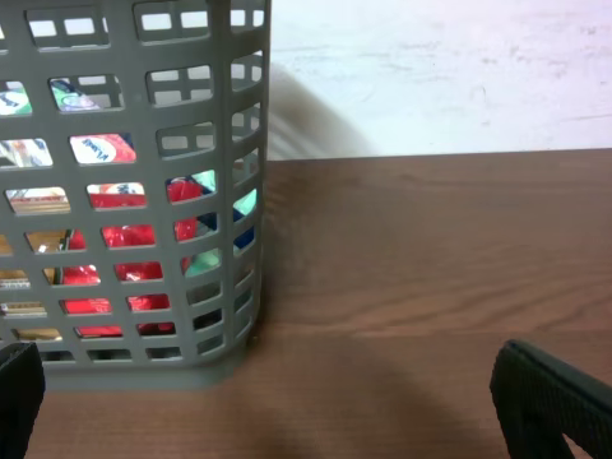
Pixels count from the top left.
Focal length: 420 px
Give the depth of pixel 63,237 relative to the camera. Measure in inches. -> 8.5 in or so.
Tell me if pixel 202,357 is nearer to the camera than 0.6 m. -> Yes.
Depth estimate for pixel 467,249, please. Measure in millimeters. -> 430 mm, roughly.
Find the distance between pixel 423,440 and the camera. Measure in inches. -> Approximately 10.2 in.
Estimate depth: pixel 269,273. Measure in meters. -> 0.396 m.
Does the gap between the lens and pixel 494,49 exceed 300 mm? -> Yes.
